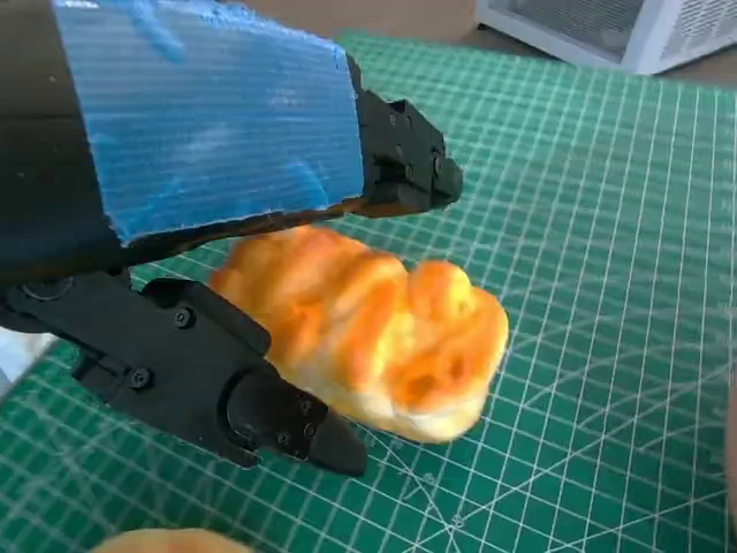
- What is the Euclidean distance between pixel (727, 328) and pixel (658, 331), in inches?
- About 1.0 in apart.
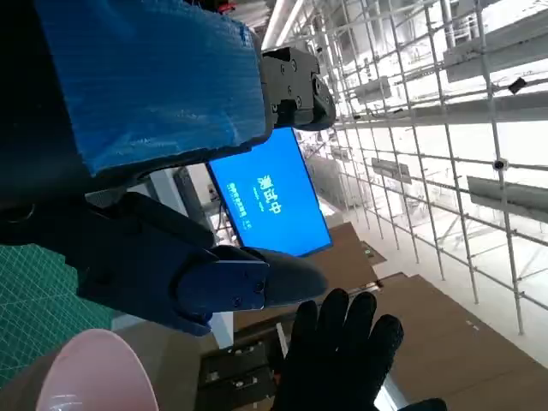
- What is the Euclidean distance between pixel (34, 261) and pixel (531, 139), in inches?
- About 127.4 in apart.
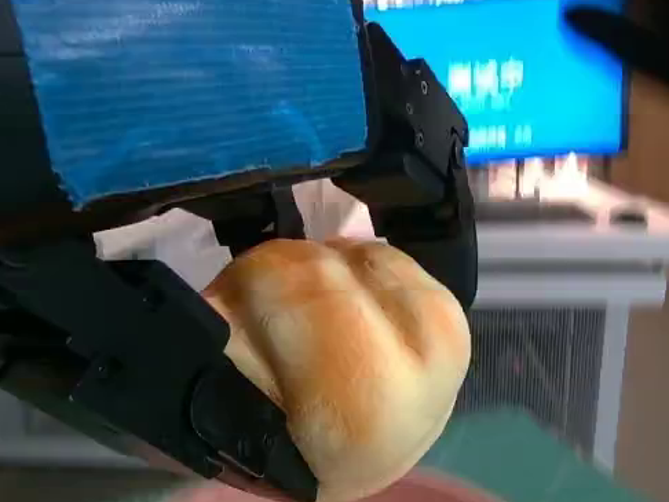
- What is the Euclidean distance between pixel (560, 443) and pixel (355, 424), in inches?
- About 14.6 in apart.
